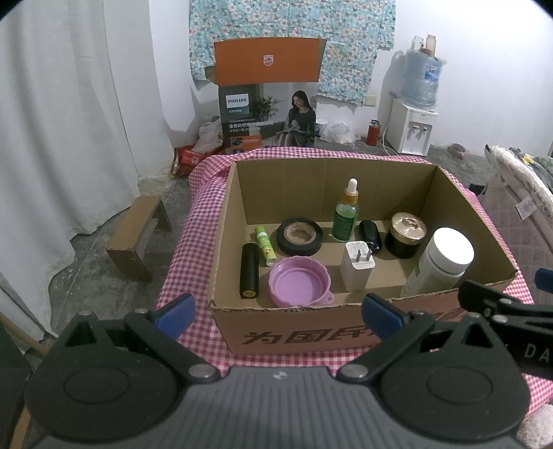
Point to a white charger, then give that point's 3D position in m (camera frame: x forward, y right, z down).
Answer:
(357, 268), at (0.282, 0.090, 0.036)

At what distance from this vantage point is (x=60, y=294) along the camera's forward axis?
80.6 centimetres

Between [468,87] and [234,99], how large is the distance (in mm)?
1823

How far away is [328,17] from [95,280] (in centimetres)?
197.9

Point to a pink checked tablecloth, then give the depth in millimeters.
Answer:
[194, 221], 404 millimeters

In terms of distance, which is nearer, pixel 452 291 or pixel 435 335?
pixel 435 335

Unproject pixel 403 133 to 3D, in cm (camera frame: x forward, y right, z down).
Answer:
(154.6, 87.3, -71.5)

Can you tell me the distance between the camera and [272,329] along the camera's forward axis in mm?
201

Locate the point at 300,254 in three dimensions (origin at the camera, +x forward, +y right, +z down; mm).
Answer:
(351, 31, 25)

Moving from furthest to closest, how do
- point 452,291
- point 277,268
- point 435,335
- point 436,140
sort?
point 436,140 → point 277,268 → point 452,291 → point 435,335

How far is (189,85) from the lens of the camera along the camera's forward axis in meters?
1.466

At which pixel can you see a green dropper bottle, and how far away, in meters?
[346,218], 0.343 meters

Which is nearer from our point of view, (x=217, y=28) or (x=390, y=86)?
(x=217, y=28)

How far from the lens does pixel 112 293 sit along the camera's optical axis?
33.43 inches

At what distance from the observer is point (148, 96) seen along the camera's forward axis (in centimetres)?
108.4

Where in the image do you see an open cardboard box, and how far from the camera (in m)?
[346,332], 0.217 m

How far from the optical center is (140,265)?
32.75 inches

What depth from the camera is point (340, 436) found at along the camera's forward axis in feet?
0.125

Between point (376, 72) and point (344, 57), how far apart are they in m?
0.265

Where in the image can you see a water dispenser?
(413, 124)

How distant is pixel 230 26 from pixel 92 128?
1.099 m

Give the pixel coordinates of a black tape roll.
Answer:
[299, 237]

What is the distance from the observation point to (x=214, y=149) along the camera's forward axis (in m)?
1.341
